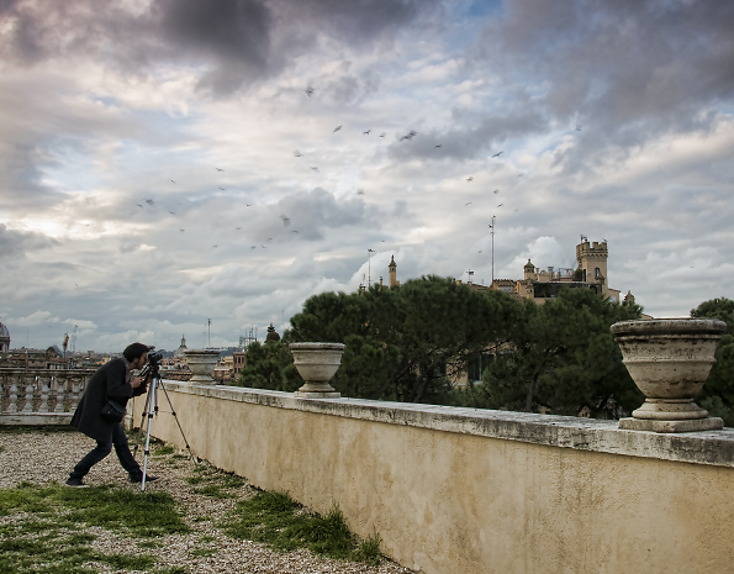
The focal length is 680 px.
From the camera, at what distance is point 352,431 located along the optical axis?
467cm

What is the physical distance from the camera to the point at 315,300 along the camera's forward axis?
17.9m

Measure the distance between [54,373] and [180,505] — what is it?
24.0ft

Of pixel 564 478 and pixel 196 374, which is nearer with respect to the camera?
pixel 564 478

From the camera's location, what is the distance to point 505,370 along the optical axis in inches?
698

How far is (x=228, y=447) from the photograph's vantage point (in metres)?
7.31

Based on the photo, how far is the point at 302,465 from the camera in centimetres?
547

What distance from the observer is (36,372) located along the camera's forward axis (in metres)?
11.8

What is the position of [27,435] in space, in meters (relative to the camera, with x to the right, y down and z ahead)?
(-5.18, 2.26, 10.93)

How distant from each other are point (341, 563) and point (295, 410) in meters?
1.72

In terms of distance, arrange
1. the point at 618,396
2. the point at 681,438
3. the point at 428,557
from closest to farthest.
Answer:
1. the point at 681,438
2. the point at 428,557
3. the point at 618,396

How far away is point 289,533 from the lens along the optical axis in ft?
15.5

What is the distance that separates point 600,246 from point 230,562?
196ft

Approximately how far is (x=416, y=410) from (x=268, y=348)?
15.9 metres

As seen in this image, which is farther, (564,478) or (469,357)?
(469,357)

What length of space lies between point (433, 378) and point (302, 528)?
44.6 ft

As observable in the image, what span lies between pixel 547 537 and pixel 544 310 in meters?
15.8

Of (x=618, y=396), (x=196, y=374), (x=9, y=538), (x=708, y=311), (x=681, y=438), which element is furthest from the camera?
(x=708, y=311)

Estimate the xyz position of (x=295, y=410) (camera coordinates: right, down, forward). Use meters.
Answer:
(-0.58, 1.00, 5.66)

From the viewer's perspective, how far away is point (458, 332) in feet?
58.0

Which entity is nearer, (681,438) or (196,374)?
(681,438)

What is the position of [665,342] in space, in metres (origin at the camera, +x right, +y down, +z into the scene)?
(1.13, 0.21, 2.53)

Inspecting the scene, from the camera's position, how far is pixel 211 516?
5452 mm
